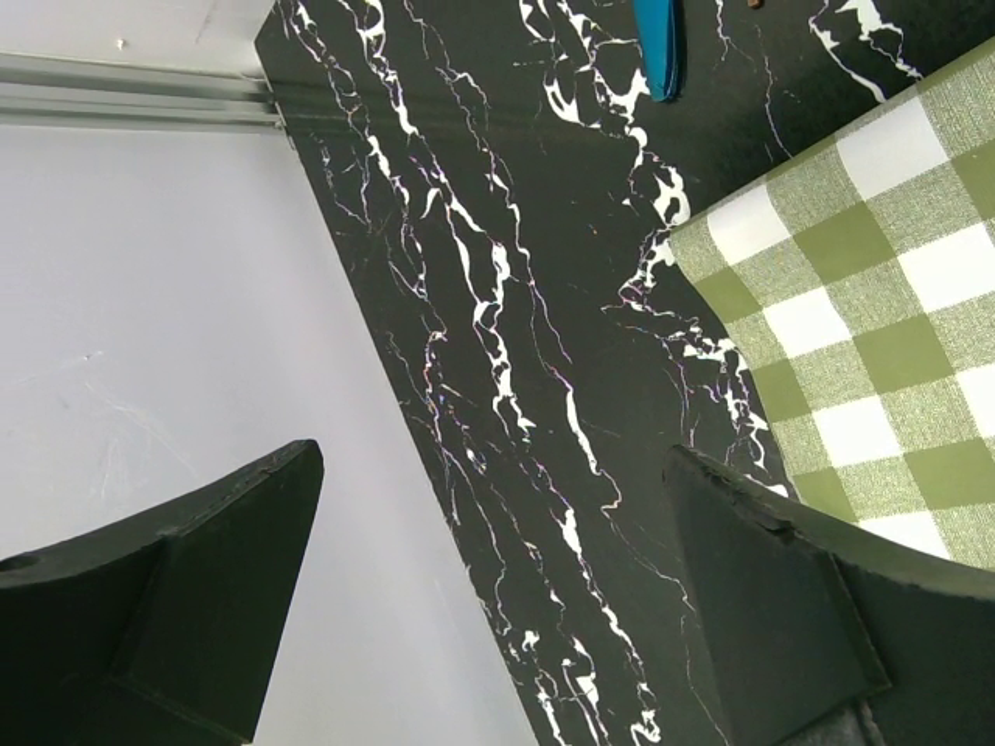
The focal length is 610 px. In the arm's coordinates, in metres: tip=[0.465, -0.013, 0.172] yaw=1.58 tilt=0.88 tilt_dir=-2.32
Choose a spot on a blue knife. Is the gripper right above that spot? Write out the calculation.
Blue knife: at (658, 30)
Where the gripper would land: (729, 344)
Offset right in the picture: about -0.045 m
Offset up in the picture: about 0.126 m
Picture right, in the arm's axes = (cos(yaw), sin(yaw)) = (cos(1.58), sin(1.58)) = (-0.009, 1.000)
Picture up, in the arm's axes = (-sin(yaw), cos(yaw)) = (-1.000, -0.009)
Move = offset right * picture right + offset up * picture up = -0.045 * (-0.009, 1.000) + 0.126 * (-1.000, -0.009) = (-0.126, -0.046) m
New position = tip + move = (0.465, -0.013) + (-0.126, -0.046) = (0.339, -0.059) m
Distance to move = sqrt((-0.126)^2 + (-0.046)^2) = 0.134 m
Lined up (within 0.02 m)? 0.134 >= 0.02, so no
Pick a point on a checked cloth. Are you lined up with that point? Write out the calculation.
Checked cloth: at (844, 271)
Where the gripper would land: (729, 344)
Offset right in the picture: about 0.040 m
Offset up in the picture: about 0.037 m
Picture right, in the arm's axes = (cos(yaw), sin(yaw)) = (cos(1.58), sin(1.58)) = (-0.009, 1.000)
Picture up, in the arm's axes = (-sin(yaw), cos(yaw)) = (-1.000, -0.009)
Move = offset right * picture right + offset up * picture up = 0.040 * (-0.009, 1.000) + 0.037 * (-1.000, -0.009) = (-0.037, 0.040) m
New position = tip + move = (0.465, -0.013) + (-0.037, 0.040) = (0.428, 0.027) m
Distance to move = sqrt((-0.037)^2 + 0.040^2) = 0.054 m
Lined up (within 0.02 m)? 0.054 >= 0.02, so no
